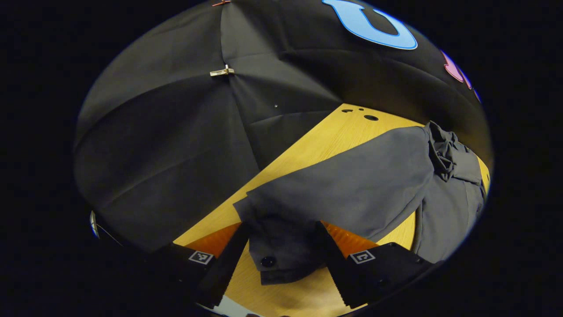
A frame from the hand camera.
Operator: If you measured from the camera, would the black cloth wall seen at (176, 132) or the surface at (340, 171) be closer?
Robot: The surface at (340, 171).
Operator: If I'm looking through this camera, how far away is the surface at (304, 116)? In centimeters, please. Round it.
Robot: 59 cm.
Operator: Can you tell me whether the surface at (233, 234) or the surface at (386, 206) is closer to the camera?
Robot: The surface at (233, 234).
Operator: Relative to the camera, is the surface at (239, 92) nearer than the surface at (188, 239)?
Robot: No.
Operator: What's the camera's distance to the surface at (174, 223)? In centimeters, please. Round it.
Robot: 43 cm.
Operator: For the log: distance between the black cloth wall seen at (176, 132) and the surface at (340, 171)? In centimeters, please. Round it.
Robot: 51 cm.
